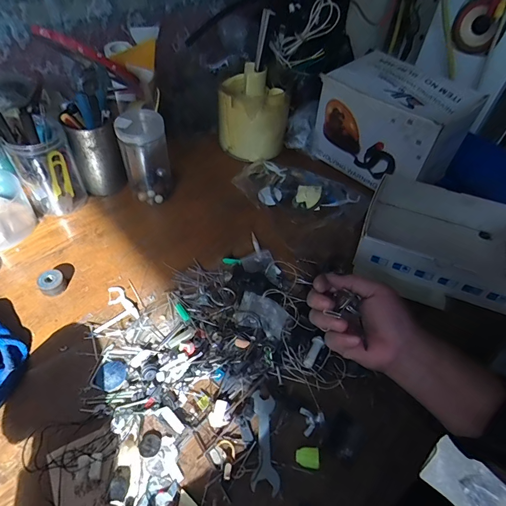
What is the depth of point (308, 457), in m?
0.30
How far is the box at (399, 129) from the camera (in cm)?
56.5
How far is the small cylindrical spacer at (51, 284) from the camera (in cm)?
41.6
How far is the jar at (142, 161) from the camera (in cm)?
50.2
